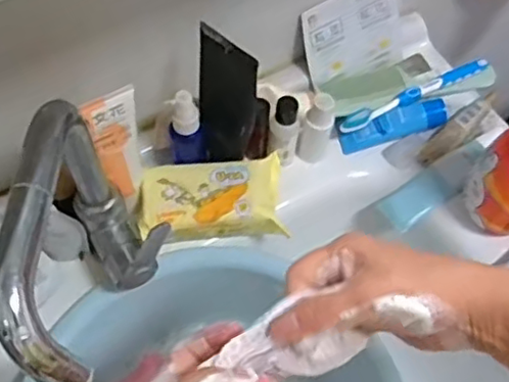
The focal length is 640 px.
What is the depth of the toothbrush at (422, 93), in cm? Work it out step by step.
Opposite edges: (339, 122), (492, 68)
True size parallel to the image plane ~ 16.2 cm
Apparent size = sqrt((492 - 339)**2 + (122 - 68)**2) = 162 px
Distance = focal length * true size / apparent size = 640 * 16.2 / 162 = 64.0 cm
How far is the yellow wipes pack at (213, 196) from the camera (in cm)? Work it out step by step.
Opposite edges: (137, 211), (278, 194)
True size parallel to the image plane ~ 12.8 cm
Apparent size = sqrt((278 - 137)**2 + (211 - 194)**2) = 142 px
Distance = focal length * true size / apparent size = 640 * 12.8 / 142 = 57.7 cm
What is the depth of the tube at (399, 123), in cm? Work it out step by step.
Opposite edges: (338, 140), (446, 109)
True size parallel to the image plane ~ 11.0 cm
Apparent size = sqrt((446 - 338)**2 + (140 - 109)**2) = 112 px
Distance = focal length * true size / apparent size = 640 * 11.0 / 112 = 62.9 cm
